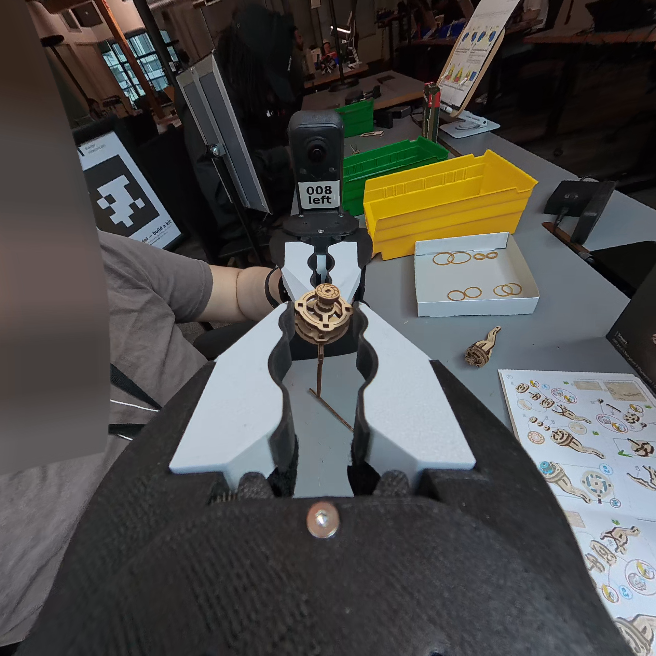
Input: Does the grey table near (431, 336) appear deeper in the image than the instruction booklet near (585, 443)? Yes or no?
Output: yes
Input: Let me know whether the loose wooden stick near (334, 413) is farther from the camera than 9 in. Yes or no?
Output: yes
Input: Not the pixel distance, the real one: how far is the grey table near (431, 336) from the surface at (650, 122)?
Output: 133.0 in
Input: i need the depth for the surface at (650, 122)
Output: 85.7 in
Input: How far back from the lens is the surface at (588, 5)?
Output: 63.4 in
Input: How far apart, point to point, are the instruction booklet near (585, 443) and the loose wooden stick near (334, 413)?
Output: 10.7 in
